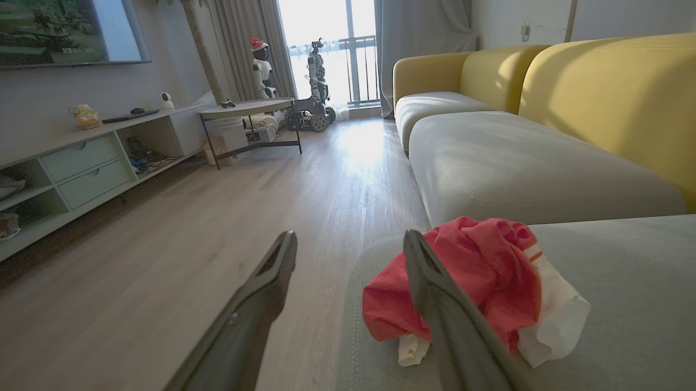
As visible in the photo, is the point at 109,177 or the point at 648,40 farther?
the point at 109,177

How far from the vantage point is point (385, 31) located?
3203 mm

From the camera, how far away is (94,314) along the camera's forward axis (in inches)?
35.76

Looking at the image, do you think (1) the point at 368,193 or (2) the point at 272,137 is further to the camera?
(2) the point at 272,137

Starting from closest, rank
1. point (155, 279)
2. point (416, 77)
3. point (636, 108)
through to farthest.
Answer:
point (636, 108)
point (155, 279)
point (416, 77)

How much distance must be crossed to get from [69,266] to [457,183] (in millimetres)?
1688

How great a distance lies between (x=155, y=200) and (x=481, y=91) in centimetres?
239.4

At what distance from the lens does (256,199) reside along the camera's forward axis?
1634 millimetres

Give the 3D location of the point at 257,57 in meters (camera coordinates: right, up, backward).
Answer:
(-1.056, 1.617, -3.156)

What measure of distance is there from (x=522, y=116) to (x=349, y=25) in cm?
286.2

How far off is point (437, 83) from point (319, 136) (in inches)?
50.91

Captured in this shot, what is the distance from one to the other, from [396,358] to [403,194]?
3.919ft

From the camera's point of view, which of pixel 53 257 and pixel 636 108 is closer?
pixel 636 108

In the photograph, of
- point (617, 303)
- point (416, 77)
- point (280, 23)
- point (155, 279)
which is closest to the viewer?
point (617, 303)

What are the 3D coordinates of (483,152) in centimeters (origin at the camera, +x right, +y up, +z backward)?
(44.4, 13.9, -87.6)

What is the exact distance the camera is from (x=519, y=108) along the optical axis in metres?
1.447

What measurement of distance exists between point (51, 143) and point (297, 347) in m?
1.612

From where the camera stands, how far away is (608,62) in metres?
0.844

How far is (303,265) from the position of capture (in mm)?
1019

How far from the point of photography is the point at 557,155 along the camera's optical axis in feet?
2.563

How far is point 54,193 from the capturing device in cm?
129.4

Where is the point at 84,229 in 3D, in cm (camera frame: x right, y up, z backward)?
(-153.0, -20.3, -152.7)

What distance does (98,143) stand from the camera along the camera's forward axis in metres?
1.490
